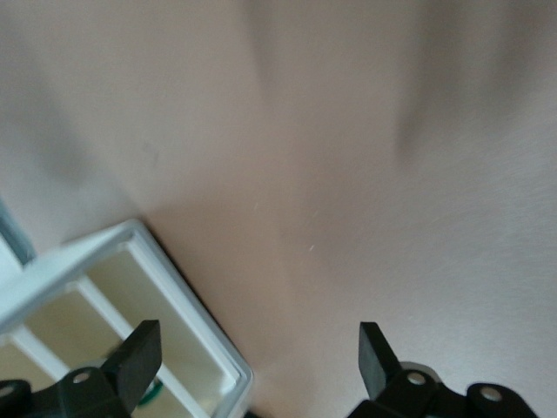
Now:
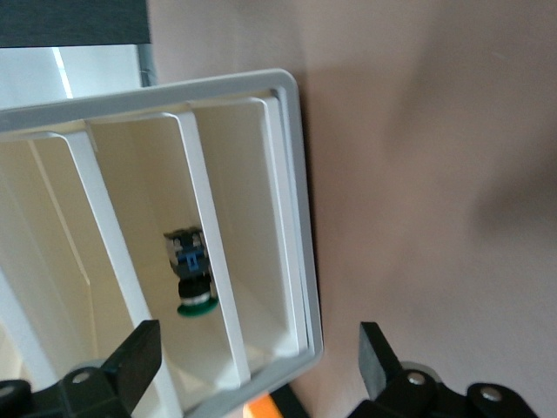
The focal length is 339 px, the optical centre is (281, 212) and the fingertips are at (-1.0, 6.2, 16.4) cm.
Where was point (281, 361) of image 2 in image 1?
[228, 396]
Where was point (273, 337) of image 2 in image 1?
[215, 384]
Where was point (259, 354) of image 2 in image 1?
[212, 401]
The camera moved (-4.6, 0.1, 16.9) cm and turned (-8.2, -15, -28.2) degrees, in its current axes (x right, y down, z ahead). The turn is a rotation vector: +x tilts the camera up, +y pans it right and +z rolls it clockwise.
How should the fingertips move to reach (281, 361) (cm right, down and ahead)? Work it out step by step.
Match in image 1: (228, 396)
Lens distortion: small
With the camera's turn undone = (228, 396) rotated by (8.2, 15, 28.2) degrees = (252, 312)
Disparity in y = 312 - 361 = -49 px
Pixels from centre = 312 - 212 = 100 px
Depth = (focal length · move down - pixels from centre · move ahead) / disparity = (339 · 0.1 - 100 · 16.9) / (-49) = (33.9 - 1690) / (-49) = -1656.1 / (-49) = 33.8 cm
Right of the camera = (x - centre x) · depth / focal length = (281 - 281) · 33.8 / 339 = 0.0 cm
Down from the camera = (y - centre y) · depth / focal length = (361 - 212) · 33.8 / 339 = 14.9 cm
Offset = (right, down, depth) - fingertips = (0.0, 14.9, 33.8) - (-1.0, 6.2, 16.4) = (1.0, 8.7, 17.4) cm
Between the fingers? no
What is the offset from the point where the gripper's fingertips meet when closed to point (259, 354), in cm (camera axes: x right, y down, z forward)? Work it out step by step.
Match in image 1: (212, 401)
Lens distortion: small
With the camera's turn undone = (212, 401) rotated by (8.2, 15, 28.2) degrees = (238, 308)
Disparity in y = 308 - 354 = -46 px
Pixels from centre = 308 - 212 = 96 px
Depth = (focal length · move down - pixels from centre · move ahead) / disparity = (339 · 0.1 - 96 · 16.9) / (-46) = (33.9 - 1622.4) / (-46) = -1588.5 / (-46) = 34.5 cm
Right of the camera = (x - centre x) · depth / focal length = (259 - 281) · 34.5 / 339 = -2.2 cm
Down from the camera = (y - centre y) · depth / focal length = (354 - 212) · 34.5 / 339 = 14.5 cm
Offset = (right, down, depth) - fingertips = (-2.2, 14.5, 34.5) - (-1.0, 6.2, 16.4) = (-1.2, 8.3, 18.1) cm
Between the fingers? no
